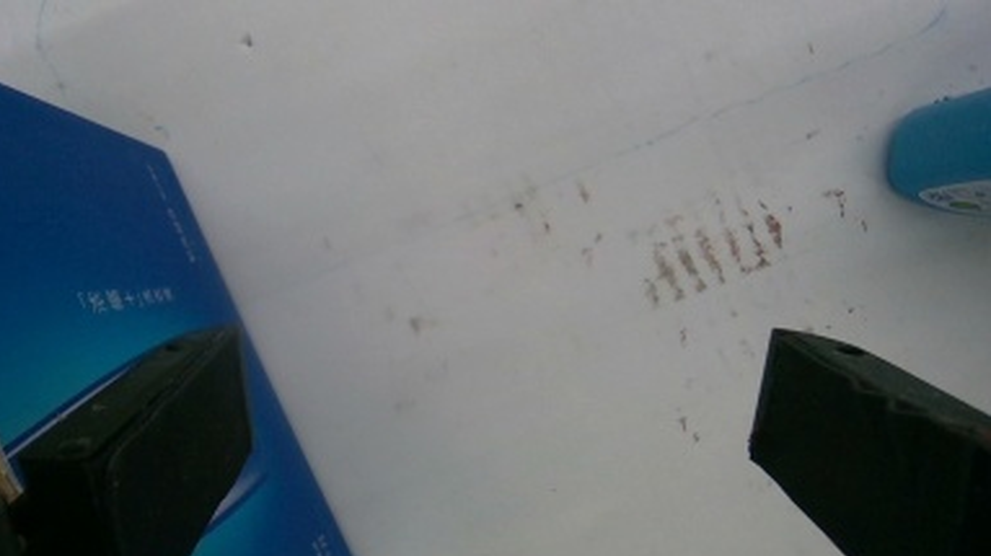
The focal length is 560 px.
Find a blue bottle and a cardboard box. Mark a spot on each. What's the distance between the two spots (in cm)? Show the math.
Blue bottle: pixel (940, 148), depth ≈ 23.6 cm
Cardboard box: pixel (55, 267), depth ≈ 15.7 cm
Gap across the image ≈ 32.5 cm
Depth gap = 23.6 - 15.7 = 7.9 cm
Distance = √(gap across the image² + depth gap²) = √(32.5² + 7.9²) = 33.4 cm
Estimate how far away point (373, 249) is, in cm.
27.4
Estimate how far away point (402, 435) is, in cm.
28.4
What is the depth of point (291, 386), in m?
0.28
